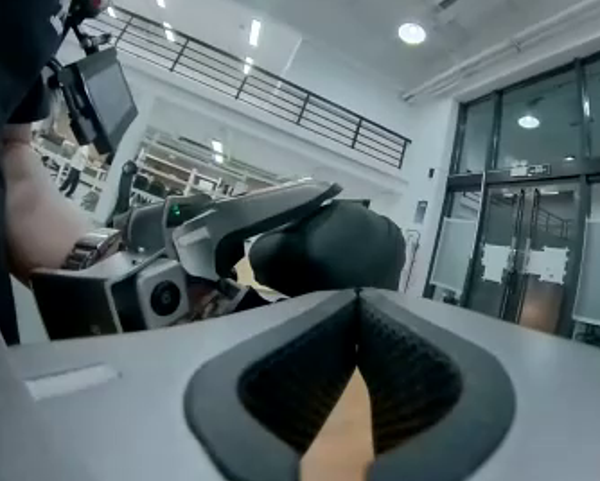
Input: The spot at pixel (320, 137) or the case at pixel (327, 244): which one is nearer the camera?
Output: The case at pixel (327, 244) is the nearer one.
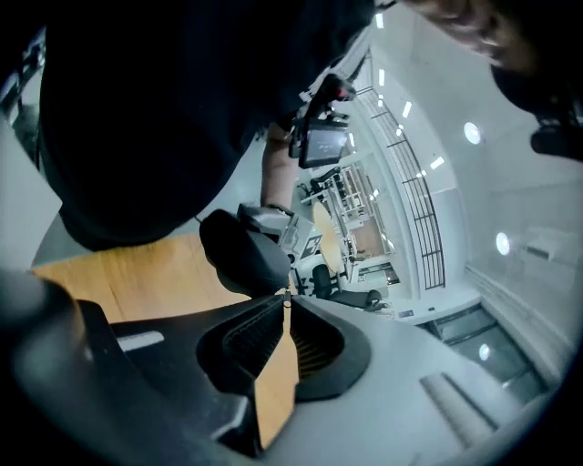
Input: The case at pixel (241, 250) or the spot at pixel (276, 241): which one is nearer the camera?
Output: The case at pixel (241, 250) is the nearer one.
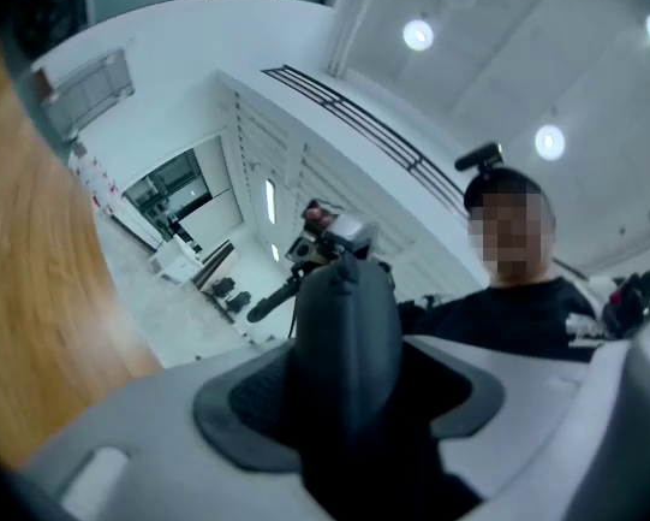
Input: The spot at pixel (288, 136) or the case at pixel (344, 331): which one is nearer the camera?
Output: The case at pixel (344, 331) is the nearer one.
